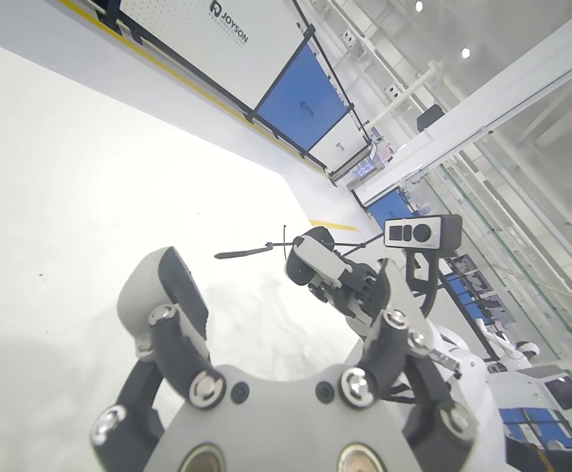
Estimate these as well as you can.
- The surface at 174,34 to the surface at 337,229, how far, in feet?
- Approximately 7.4 ft.
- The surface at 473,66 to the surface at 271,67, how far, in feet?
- Approximately 11.2 ft.
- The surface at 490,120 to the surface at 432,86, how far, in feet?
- Approximately 6.3 ft.
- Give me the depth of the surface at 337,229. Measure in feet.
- Approximately 8.4 ft.
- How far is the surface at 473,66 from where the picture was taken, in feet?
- Approximately 9.6 ft.
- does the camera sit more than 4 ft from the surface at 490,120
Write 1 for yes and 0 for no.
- 1
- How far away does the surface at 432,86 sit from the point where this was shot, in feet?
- Approximately 11.6 ft.
